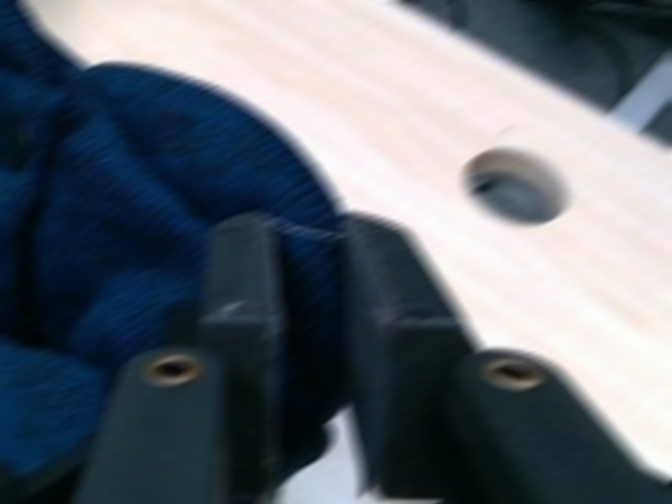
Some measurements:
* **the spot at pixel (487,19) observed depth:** 65 in
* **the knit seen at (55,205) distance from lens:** 4 in
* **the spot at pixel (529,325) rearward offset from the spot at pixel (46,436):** 8 in
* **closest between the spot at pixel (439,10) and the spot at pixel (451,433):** The spot at pixel (451,433)
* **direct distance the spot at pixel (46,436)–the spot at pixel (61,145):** 2 in
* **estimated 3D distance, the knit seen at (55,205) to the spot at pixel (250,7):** 13 in
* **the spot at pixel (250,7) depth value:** 15 in
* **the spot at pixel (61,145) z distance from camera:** 4 in
